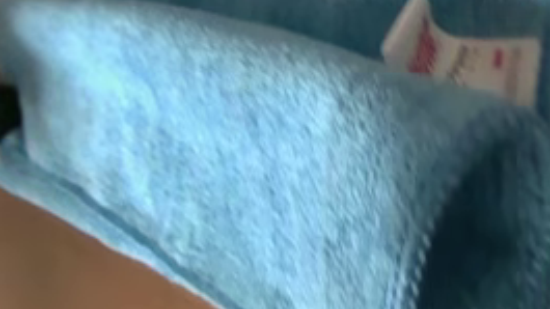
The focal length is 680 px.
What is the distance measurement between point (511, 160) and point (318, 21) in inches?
3.03

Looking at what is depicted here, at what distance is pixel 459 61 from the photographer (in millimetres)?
144

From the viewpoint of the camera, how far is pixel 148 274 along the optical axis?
0.277 m

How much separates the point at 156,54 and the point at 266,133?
0.060 metres

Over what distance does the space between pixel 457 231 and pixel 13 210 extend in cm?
31.8

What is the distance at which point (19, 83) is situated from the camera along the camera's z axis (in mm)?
329

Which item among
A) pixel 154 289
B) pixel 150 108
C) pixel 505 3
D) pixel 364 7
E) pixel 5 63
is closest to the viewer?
pixel 505 3

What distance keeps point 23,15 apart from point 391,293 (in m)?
0.238

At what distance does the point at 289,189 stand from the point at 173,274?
0.086 m

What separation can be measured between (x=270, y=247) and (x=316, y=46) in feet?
0.175

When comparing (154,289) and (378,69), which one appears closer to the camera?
(378,69)

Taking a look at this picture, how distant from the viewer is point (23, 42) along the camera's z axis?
1.006 ft

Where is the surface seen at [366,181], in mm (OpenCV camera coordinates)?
(17, 5, 123)

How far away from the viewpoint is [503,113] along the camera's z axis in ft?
0.375

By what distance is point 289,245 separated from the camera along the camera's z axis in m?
0.164

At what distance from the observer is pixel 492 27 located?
136 millimetres

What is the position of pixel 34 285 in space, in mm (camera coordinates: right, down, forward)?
(-127, 71, 384)

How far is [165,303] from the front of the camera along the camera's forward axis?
0.883 ft

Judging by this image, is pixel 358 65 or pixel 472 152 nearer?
pixel 472 152

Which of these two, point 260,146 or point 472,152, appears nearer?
point 472,152

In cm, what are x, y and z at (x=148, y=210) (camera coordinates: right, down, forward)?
(-4.2, 1.9, 23.7)

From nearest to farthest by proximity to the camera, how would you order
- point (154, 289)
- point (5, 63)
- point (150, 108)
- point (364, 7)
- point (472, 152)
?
point (472, 152)
point (364, 7)
point (150, 108)
point (154, 289)
point (5, 63)

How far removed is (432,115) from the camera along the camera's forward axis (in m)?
0.117
